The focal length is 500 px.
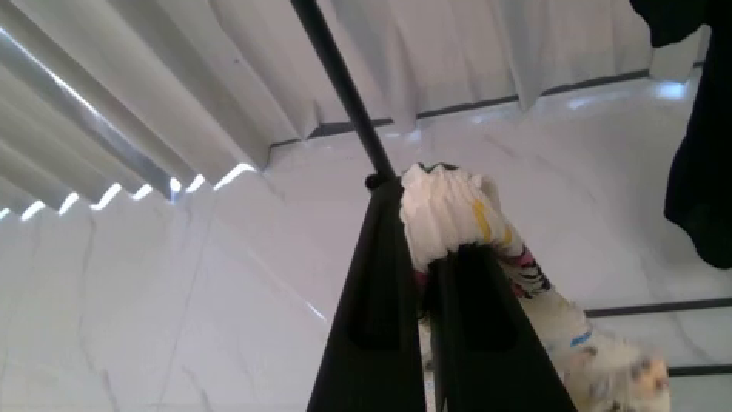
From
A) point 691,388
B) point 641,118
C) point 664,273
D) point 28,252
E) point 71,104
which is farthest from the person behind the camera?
point 28,252

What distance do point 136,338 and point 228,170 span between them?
2.096 ft

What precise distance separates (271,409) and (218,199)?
2.556 feet

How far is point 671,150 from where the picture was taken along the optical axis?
130.1 centimetres

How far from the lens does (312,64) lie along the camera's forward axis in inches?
59.19

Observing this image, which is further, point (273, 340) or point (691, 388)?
point (273, 340)

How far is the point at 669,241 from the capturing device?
3.862 ft

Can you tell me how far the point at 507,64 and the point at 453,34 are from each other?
0.17m

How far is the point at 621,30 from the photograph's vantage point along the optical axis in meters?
1.36

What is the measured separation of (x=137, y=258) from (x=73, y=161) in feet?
1.55

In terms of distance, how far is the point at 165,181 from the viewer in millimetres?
1866

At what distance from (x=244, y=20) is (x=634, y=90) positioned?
1.13m

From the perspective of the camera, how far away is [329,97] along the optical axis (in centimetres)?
162.4

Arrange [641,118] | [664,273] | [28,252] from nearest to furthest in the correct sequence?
1. [664,273]
2. [641,118]
3. [28,252]

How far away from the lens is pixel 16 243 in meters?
2.01

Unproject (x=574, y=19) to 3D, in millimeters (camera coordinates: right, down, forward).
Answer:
(567, -509, 1349)

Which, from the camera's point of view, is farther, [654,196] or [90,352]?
[90,352]

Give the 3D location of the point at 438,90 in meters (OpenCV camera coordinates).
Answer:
(0.229, -0.365, 1.575)

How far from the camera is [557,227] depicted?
1.29m

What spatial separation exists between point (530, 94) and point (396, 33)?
1.451 feet

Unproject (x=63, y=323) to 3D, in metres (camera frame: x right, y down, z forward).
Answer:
(-1.036, 0.402, 1.704)

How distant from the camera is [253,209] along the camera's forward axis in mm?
1686
